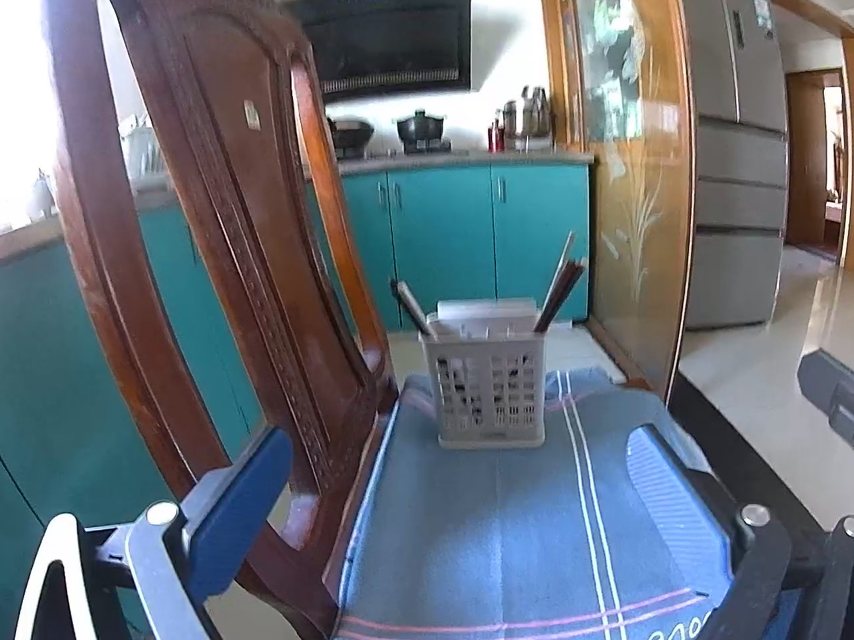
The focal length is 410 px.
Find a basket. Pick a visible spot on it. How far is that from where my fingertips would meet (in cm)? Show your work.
Where the fingertips would meet: pixel (457, 419), depth ~ 13.1 cm
Basket: pixel (484, 354), depth ~ 44.5 cm
Forward = object depth - fingertip depth = 44.5 - 13.1 = 31.4 cm
Right of the fingertips ~ 2.9 cm
Down from the fingertips ~ 1.0 cm
Straight-line distance = sqrt(forward**2 + right**2 + down**2) = sqrt(31.4**2 + 2.9**2 + 1.0**2) = 31.5 cm
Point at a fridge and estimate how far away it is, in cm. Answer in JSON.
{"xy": [738, 78], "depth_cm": 128.7}
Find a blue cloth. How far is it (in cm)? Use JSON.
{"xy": [556, 578], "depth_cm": 30.2}
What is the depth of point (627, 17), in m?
1.05
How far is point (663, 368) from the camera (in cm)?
114.1
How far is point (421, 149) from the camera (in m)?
1.75
